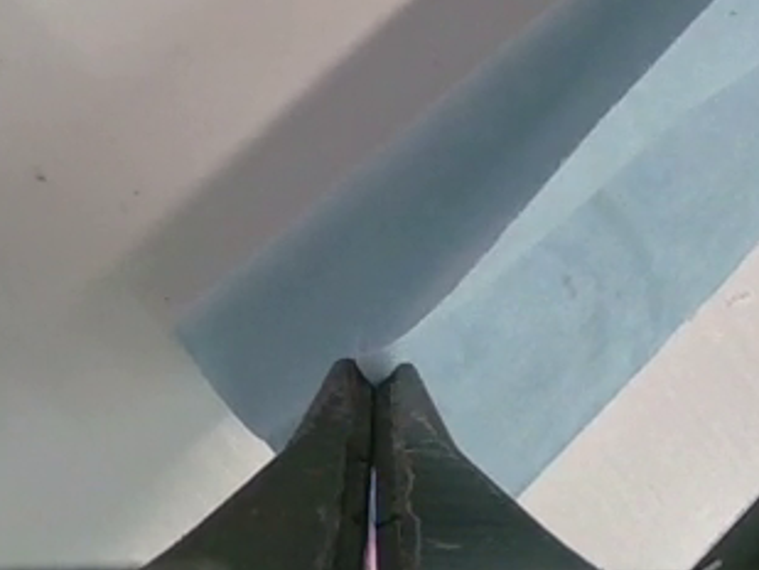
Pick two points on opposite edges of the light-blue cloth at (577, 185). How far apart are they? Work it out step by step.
True size ~ 6.2 cm
Edges: (479, 70), (688, 315)
Apparent size = sqrt((688 - 479)**2 + (315 - 70)**2) = 322 px
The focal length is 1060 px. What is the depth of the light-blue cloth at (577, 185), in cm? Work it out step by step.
Depth = focal length * true size / apparent size = 1060 * 6.2 / 322 = 20.4 cm
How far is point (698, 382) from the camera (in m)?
0.204
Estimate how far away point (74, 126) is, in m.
0.163
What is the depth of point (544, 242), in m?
0.190
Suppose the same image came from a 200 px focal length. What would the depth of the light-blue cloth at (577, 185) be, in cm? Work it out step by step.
Depth = focal length * true size / apparent size = 200 * 6.2 / 322 = 3.9 cm
